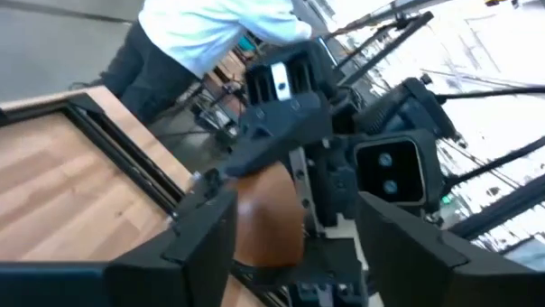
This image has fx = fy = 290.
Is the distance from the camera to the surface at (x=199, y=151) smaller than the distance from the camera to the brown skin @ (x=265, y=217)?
No
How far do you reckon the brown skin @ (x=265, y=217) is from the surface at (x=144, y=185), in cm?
About 56 centimetres
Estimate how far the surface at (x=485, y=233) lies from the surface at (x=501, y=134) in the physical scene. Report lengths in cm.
About 376 centimetres
